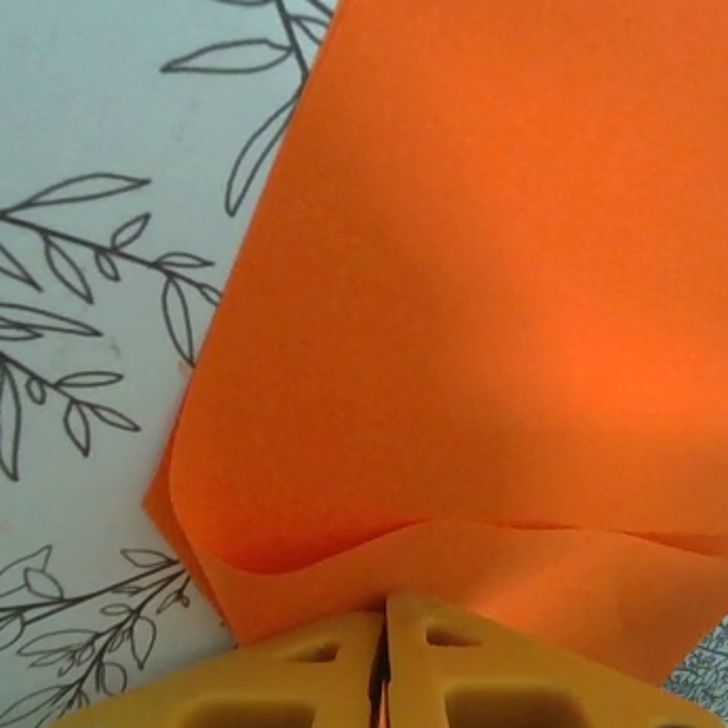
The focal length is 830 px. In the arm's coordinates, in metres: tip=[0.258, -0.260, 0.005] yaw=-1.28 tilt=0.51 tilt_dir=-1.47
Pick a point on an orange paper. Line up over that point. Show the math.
Orange paper: at (667, 98)
Going straight down, the gripper lands at: (377, 638)
Offset right in the image ~ 0.031 m
Offset up in the image ~ 0.056 m
Image right, in the arm's axes = (cos(yaw), sin(yaw)) = (cos(-1.28), sin(-1.28)) = (0.287, -0.958)
Image up, in the arm's axes = (-sin(yaw), cos(yaw)) = (0.958, 0.287)
Move = offset right * image right + offset up * image up = 0.031 * (0.287, -0.958) + 0.056 * (0.958, 0.287) = (0.063, -0.014) m
New position = tip + move = (0.258, -0.260) + (0.063, -0.014) = (0.321, -0.274) m
Distance to move = sqrt(0.063**2 + (-0.014)**2) = 0.065 m
Lined up before the move (within 0.02 m)? 0.065 >= 0.02, so no
